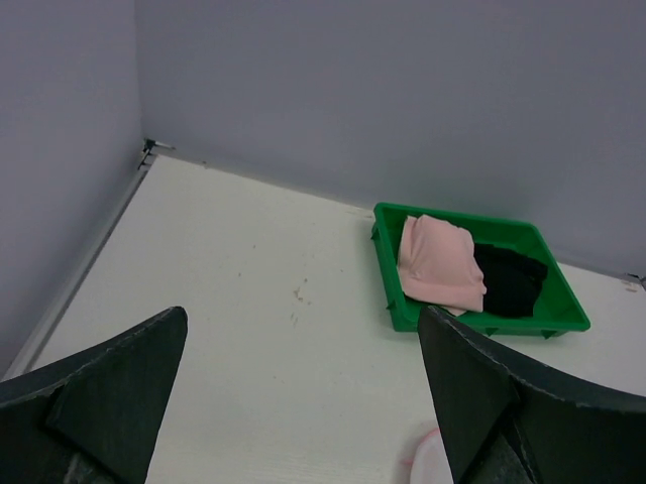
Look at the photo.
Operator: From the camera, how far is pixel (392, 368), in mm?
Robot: 592 mm
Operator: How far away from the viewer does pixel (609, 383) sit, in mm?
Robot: 694 mm
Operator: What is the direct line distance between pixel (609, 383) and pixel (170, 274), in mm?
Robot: 772 mm
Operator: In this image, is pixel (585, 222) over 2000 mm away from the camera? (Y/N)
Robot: N
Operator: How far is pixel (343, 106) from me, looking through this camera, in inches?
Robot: 26.8 in
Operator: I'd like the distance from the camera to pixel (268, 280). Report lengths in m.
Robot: 0.628 m
